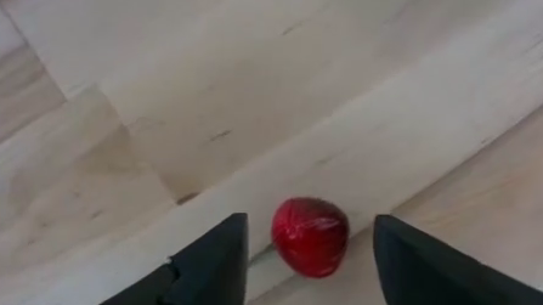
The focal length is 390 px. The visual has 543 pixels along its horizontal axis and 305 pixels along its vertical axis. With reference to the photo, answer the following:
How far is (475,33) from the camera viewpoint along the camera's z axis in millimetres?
116

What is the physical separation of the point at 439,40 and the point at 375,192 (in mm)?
49

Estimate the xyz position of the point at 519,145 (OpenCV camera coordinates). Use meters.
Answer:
(0.078, -0.002, 0.122)

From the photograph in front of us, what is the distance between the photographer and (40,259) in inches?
4.76

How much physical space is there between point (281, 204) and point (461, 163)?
58 millimetres

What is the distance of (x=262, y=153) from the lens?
0.119 meters

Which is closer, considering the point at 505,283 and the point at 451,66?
the point at 505,283

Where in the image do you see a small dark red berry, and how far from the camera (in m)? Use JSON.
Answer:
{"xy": [310, 235], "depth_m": 0.112}

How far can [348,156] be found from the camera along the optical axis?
0.394ft

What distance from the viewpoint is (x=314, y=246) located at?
11.2cm

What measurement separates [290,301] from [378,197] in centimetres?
4.4

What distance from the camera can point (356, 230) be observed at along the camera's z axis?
4.87 inches

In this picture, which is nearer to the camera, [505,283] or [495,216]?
[505,283]

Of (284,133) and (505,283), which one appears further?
(284,133)

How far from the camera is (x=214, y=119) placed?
11.7 centimetres

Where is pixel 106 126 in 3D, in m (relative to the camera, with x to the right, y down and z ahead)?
(-0.048, -0.007, 0.116)

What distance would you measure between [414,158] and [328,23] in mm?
48

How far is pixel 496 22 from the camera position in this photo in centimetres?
11.6
